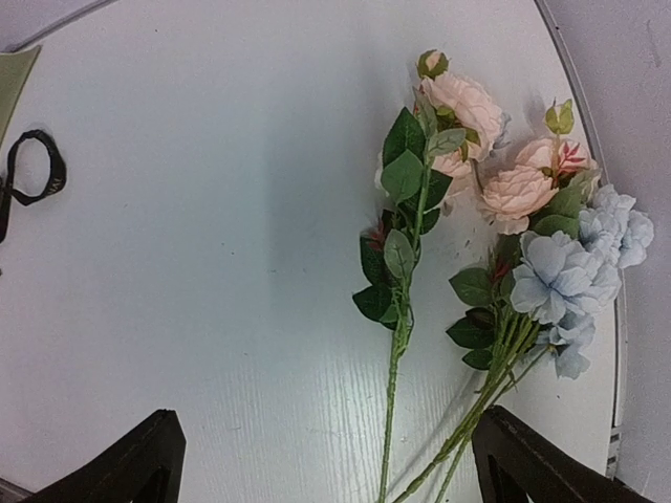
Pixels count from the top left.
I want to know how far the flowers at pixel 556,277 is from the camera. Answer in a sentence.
The flowers at pixel 556,277 is at a depth of 21.1 cm.
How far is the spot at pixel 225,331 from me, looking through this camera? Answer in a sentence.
In camera coordinates, the spot at pixel 225,331 has a depth of 31.1 cm.
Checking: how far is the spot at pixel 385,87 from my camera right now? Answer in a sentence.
The z-distance from the camera to the spot at pixel 385,87 is 32.0 cm.
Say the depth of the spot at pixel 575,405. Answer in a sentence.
Looking through the camera, the spot at pixel 575,405 is about 27.3 cm away.
